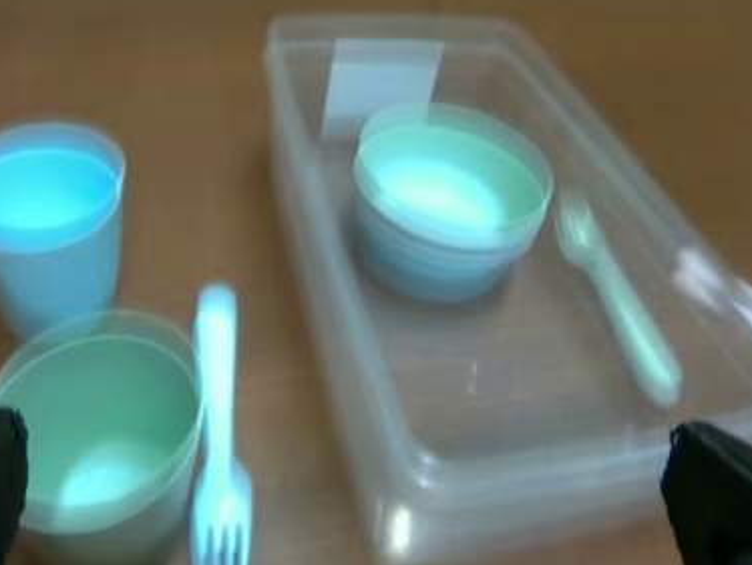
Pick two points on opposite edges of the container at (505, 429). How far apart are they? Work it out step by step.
Actual span ≈ 20.7 cm
Edges: (307, 309), (676, 211)
Span in pixels = √((676 − 307)² + (309 − 211)²) = 382 px
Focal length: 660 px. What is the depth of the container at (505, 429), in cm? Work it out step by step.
Distance from the camera = focal length × actual span ÷ span in pixels = 660 × 20.7 ÷ 382 = 35.8 cm
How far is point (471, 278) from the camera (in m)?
0.39
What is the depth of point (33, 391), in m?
0.25
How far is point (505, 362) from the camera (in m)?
0.37
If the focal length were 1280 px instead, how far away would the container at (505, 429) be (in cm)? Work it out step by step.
Distance from the camera = focal length × actual span ÷ span in pixels = 1280 × 20.7 ÷ 382 = 69.4 cm
